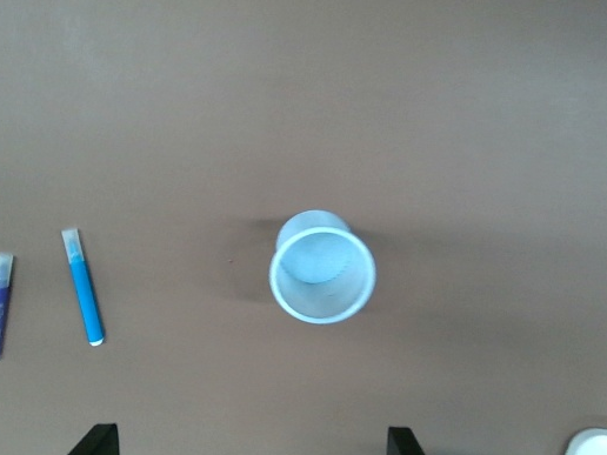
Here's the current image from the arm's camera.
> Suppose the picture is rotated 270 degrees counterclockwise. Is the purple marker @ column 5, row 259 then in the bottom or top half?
Top
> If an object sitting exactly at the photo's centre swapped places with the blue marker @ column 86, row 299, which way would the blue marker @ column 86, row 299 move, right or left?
Right
